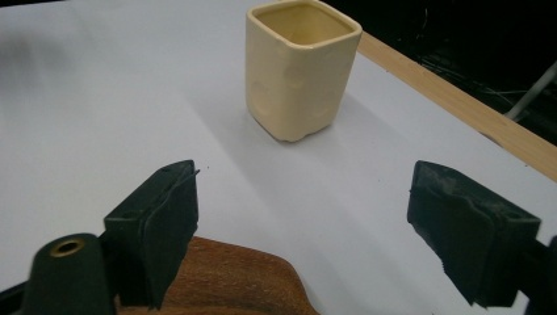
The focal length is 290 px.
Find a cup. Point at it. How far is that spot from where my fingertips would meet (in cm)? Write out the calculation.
Where the fingertips would meet: at (300, 174), depth ≈ 11.2 cm
Cup: at (302, 36), depth ≈ 29.2 cm
Forward = object depth − fingertip depth = 29.2 − 11.2 = 18.0 cm
Right of the fingertips ≈ 1.7 cm
Down from the fingertips ≈ -13.1 cm
Distance = √(forward² + right² + down²) = √(18.0² + 1.7² + (-13.1)²) = 22.3 cm
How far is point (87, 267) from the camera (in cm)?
5.4
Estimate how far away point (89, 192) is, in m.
0.24
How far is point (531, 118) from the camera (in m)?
1.45
